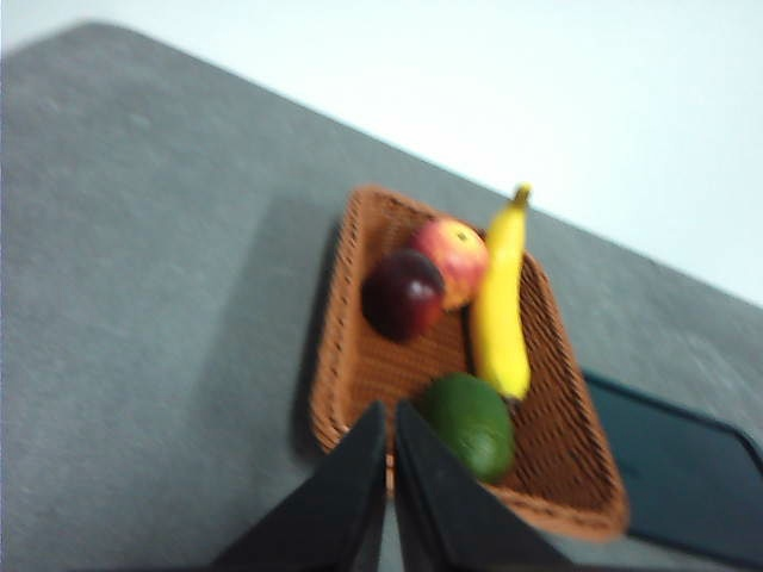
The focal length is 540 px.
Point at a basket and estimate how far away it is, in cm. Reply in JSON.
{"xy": [340, 344], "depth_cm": 30.7}
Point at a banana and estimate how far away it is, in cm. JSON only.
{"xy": [500, 298], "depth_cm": 43.9}
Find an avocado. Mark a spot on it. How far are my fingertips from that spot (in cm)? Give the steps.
Where the fingertips would meet: pixel (394, 416), depth ~ 12.3 cm
Avocado: pixel (473, 424), depth ~ 30.7 cm
Ahead = object depth - fingertip depth = 30.7 - 12.3 = 18.4 cm
Right of the fingertips ~ 4.6 cm
Down from the fingertips ~ 4.9 cm
Straight-line distance = sqrt(ahead**2 + right**2 + down**2) = sqrt(18.4**2 + 4.6**2 + 4.9**2) = 19.6 cm
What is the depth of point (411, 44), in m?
0.657
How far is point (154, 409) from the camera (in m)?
0.298
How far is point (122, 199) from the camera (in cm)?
41.1
